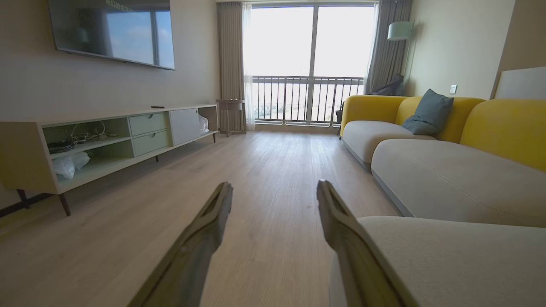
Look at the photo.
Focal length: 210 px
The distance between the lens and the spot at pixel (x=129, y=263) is 80 centimetres.
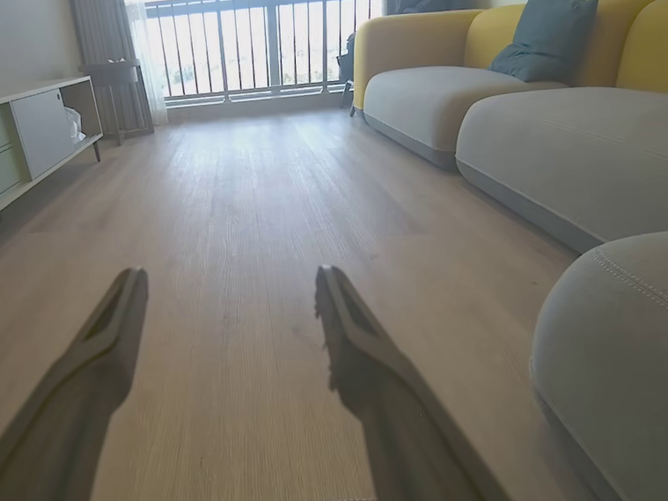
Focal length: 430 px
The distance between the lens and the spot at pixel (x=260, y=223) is 149 centimetres.
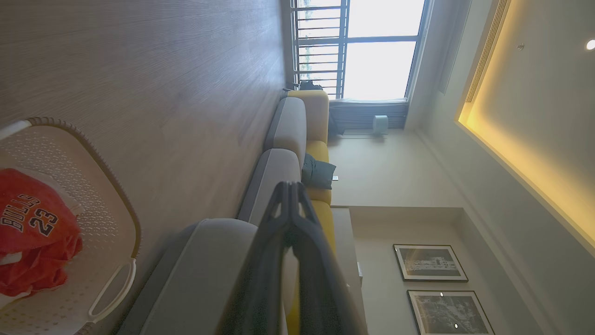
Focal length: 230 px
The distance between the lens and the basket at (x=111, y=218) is 43 centimetres.
